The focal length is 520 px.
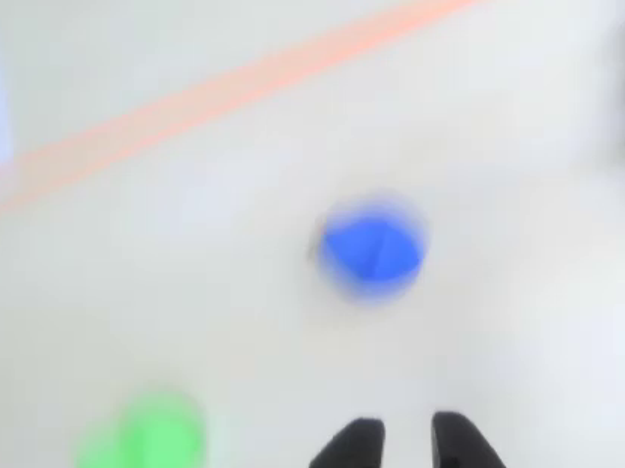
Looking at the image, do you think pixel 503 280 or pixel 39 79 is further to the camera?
pixel 39 79

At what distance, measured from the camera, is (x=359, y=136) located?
0.348m

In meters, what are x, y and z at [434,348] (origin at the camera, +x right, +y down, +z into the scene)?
(0.065, 0.061, 0.272)

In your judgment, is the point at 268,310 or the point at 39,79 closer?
the point at 268,310

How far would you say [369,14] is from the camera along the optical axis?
38.8 centimetres

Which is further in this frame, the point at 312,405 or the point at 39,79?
the point at 39,79

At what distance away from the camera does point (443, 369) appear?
0.872 feet

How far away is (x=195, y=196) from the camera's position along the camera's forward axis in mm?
361

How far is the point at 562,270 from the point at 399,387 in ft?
0.348

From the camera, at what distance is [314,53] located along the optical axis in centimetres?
39.1

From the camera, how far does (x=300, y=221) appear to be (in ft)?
1.080

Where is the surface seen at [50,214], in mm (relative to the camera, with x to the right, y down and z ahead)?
(-190, -14, 389)

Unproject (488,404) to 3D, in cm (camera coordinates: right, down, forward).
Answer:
(8.8, 8.5, 25.2)

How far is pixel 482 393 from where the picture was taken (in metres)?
0.255

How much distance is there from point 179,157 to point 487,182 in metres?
0.211

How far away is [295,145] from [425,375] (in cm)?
17.5

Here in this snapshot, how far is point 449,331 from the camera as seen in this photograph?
0.896 feet

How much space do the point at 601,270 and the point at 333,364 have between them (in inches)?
5.89

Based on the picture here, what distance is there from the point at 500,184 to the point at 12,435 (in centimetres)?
33.2

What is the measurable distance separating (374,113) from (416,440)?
0.686 feet

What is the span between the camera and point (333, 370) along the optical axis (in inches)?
11.11
